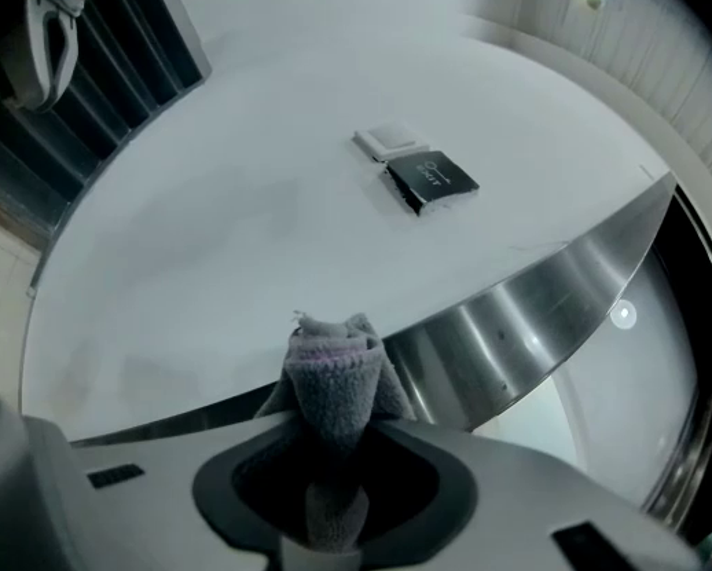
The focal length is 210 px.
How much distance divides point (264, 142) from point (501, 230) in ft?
1.286

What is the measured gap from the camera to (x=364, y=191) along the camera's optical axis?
241 mm

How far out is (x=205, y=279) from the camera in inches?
7.81

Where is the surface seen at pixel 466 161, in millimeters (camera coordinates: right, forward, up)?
(160, 264, 179)

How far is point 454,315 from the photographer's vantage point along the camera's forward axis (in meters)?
0.129

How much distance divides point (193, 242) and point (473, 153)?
16.62 inches

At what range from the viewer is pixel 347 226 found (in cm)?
21.7

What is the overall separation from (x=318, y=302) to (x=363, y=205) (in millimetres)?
124

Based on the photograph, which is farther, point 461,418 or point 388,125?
point 388,125

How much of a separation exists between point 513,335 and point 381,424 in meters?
0.107

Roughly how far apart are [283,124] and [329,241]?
323 mm

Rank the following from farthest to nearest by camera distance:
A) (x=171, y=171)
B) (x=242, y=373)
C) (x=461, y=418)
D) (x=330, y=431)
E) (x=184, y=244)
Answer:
1. (x=171, y=171)
2. (x=184, y=244)
3. (x=242, y=373)
4. (x=461, y=418)
5. (x=330, y=431)

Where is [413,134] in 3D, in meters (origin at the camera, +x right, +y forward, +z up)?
(0.093, 0.292, 0.240)

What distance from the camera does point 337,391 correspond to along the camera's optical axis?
7.2cm

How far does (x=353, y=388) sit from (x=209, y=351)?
6.44 inches

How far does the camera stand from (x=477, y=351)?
0.118 meters

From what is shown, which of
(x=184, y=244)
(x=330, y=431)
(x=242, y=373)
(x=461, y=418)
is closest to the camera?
(x=330, y=431)

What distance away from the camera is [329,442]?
75mm

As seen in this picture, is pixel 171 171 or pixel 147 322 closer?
pixel 147 322

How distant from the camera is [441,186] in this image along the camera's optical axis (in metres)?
0.229

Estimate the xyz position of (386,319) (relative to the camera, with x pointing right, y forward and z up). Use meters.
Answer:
(0.025, 0.167, -0.028)

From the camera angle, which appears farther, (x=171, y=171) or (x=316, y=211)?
(x=171, y=171)

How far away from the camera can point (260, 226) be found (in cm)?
22.6
